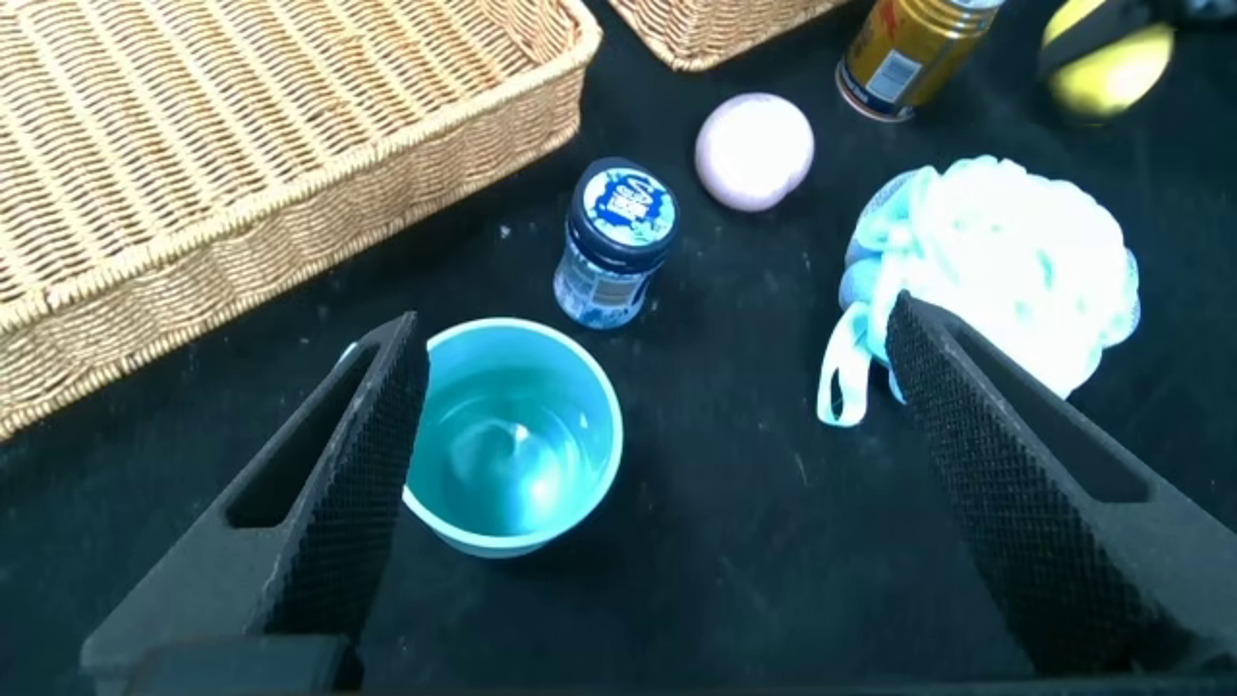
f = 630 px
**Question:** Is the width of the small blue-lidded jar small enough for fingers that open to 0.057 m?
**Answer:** yes

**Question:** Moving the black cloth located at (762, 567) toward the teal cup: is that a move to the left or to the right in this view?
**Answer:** left

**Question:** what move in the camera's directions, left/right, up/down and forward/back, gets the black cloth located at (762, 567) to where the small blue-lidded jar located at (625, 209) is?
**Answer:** left by 0.066 m, up by 0.164 m, back by 0.028 m

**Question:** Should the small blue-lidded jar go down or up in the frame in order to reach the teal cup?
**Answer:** down

